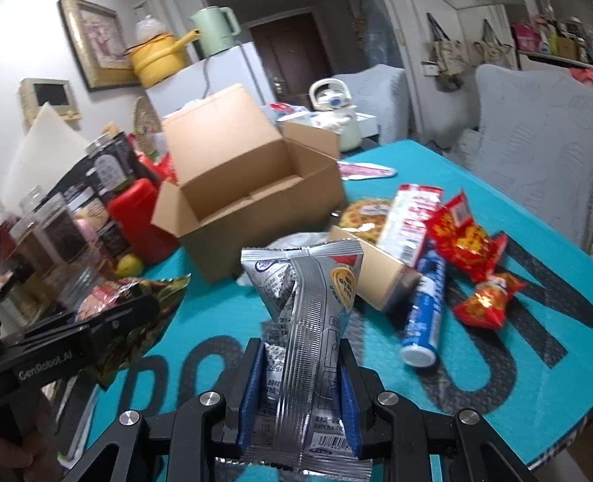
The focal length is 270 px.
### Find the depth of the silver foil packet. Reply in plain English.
Its depth is about 9.5 cm.

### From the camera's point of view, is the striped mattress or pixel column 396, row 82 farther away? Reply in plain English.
I can't see the striped mattress here.

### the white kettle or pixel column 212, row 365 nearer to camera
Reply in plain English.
I'd say pixel column 212, row 365.

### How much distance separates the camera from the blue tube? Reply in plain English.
Depth: 19.6 cm.

